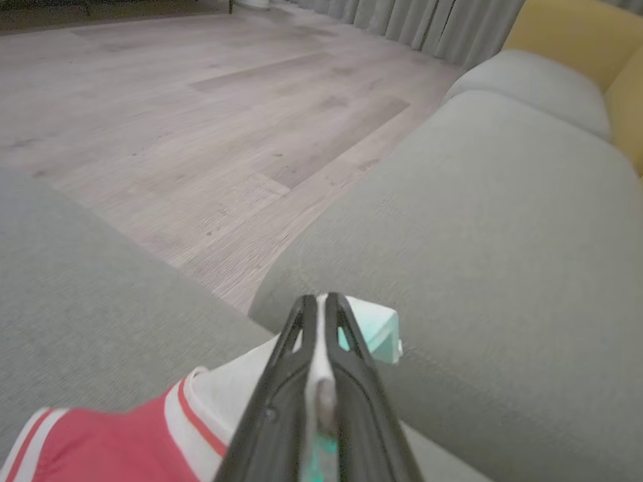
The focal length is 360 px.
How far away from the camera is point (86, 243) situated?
1.088 ft

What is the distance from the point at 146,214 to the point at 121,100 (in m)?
0.666

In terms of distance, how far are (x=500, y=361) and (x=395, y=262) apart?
15.0cm

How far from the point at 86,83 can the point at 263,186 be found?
2.776 feet

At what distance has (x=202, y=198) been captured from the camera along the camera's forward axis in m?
1.000

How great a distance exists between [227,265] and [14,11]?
197.6 cm

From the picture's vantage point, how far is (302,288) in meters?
0.396

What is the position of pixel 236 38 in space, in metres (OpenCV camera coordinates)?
(-0.490, -1.165, 2.188)

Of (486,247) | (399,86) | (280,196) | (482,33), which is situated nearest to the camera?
(486,247)

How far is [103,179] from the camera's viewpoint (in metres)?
0.966

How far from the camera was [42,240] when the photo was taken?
31.7cm

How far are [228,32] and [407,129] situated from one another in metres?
1.291

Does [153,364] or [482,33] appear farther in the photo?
[482,33]

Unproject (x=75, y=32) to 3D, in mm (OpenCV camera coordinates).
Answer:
(-1142, -970, 1722)

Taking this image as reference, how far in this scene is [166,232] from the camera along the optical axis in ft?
2.862

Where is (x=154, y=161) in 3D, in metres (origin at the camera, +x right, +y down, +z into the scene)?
(-0.491, -0.234, 1.082)

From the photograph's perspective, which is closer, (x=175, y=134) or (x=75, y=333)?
(x=75, y=333)

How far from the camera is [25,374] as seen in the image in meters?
0.216

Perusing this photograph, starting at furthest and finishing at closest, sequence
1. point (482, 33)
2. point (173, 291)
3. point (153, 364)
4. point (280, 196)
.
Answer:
1. point (482, 33)
2. point (280, 196)
3. point (173, 291)
4. point (153, 364)

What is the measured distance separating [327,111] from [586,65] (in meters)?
1.489

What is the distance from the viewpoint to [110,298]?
28.4 cm

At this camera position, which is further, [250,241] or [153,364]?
[250,241]

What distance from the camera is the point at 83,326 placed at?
0.255 m
